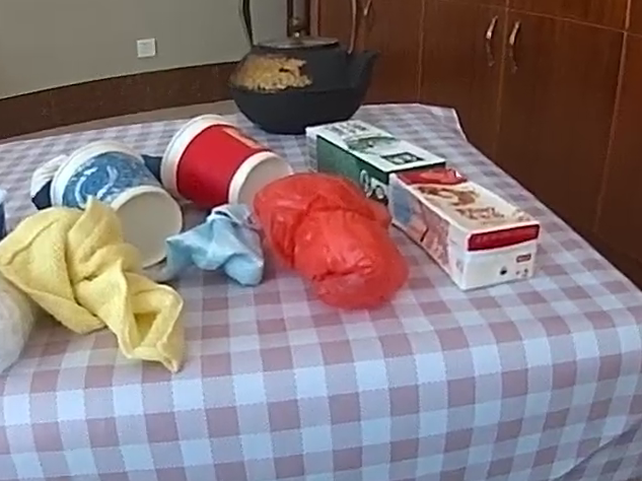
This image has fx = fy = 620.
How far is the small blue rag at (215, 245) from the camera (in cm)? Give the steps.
Real span ≈ 5.4 cm
Endpoints: (167, 245), (262, 245)
Apparent span = 262 - 167 = 95 px
Depth = focal length * real span / apparent span = 620 * 5.4 / 95 = 35.2 cm
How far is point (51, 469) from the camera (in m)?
0.269
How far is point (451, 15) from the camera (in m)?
1.522
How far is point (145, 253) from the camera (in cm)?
36.8
